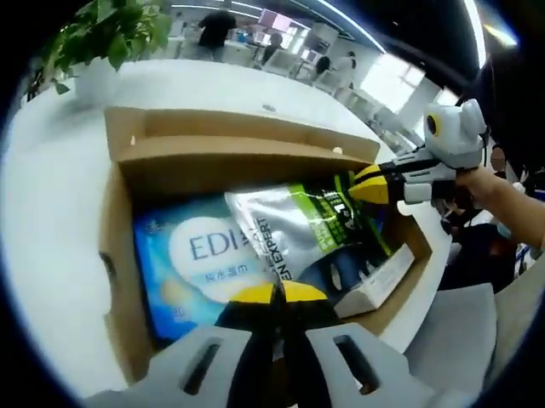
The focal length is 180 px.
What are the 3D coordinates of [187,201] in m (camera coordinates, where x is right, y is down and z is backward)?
(-0.076, -0.001, -0.136)

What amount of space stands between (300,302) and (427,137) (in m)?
0.234

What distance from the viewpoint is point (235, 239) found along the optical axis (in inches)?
5.35

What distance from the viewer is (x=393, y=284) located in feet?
0.449

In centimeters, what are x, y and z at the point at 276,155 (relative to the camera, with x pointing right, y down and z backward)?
(-0.2, -3.8, -14.4)

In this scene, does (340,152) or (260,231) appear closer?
(260,231)

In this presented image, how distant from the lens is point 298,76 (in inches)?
121.07

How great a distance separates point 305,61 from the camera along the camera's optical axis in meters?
2.855

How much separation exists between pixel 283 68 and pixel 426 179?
277.7 cm

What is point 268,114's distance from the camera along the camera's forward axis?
411mm

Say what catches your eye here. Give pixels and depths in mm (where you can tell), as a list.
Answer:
- table [52, 195]
- potted plant [102, 42]
- cardboard shoe box [115, 246]
- small white carton [379, 280]: 134 mm
- blue wipes pack [184, 263]: 113 mm

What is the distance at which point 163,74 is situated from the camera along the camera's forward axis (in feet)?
1.291

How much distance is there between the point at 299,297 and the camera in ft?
0.268

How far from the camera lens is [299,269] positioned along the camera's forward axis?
13.6 cm

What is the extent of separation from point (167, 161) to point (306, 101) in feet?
2.266

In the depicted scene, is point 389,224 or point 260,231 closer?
point 260,231

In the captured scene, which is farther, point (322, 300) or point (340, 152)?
point (340, 152)

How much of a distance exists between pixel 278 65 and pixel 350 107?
3028mm
